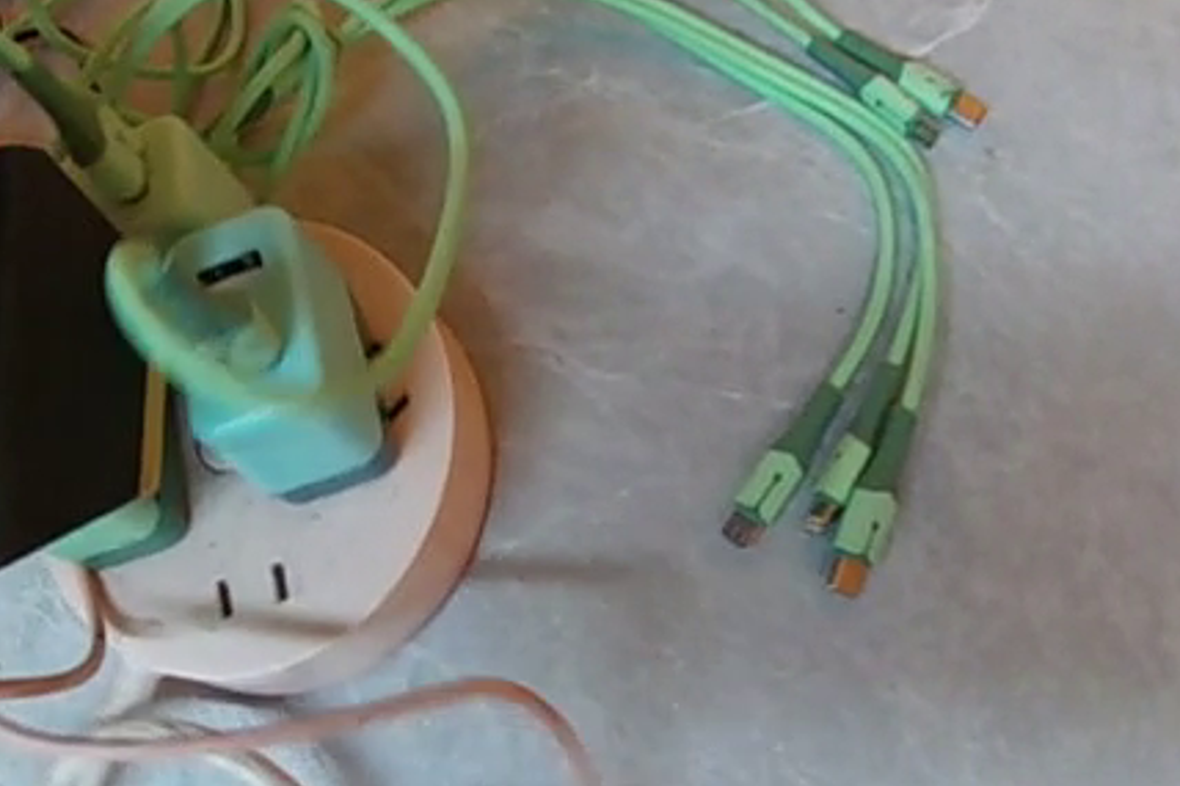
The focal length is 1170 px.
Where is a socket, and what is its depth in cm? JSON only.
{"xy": [285, 597], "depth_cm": 22.6}
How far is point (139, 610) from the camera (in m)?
0.230
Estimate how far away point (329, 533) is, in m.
0.225
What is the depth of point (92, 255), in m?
0.169
